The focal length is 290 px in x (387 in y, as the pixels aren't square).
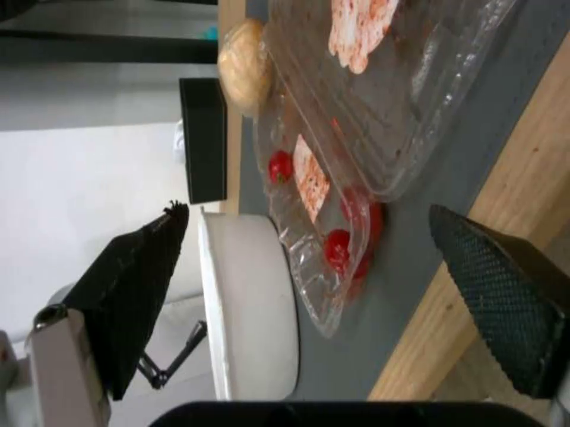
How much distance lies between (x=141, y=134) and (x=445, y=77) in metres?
0.750

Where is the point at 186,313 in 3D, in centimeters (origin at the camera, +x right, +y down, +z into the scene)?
(-37.3, 28.3, 107.2)

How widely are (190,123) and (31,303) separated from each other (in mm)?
693

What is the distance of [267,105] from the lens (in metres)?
0.345

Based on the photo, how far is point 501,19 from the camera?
0.112m

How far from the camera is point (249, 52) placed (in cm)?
31.9

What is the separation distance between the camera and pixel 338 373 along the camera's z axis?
0.264 meters

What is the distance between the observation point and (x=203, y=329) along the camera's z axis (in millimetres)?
921

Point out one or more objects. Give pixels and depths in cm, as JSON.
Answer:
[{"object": "tray", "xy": [369, 118], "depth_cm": 18.5}, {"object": "bowl", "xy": [249, 302], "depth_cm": 30.3}]

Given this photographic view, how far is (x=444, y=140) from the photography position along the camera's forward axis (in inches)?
5.51

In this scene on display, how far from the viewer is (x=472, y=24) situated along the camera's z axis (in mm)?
123

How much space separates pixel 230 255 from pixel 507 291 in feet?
0.877

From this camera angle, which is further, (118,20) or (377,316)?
(118,20)

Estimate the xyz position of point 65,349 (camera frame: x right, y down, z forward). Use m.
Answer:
(-0.048, 0.022, 0.062)

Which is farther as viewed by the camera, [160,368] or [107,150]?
[160,368]

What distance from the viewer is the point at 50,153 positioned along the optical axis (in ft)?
2.230

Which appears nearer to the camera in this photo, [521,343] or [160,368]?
[521,343]
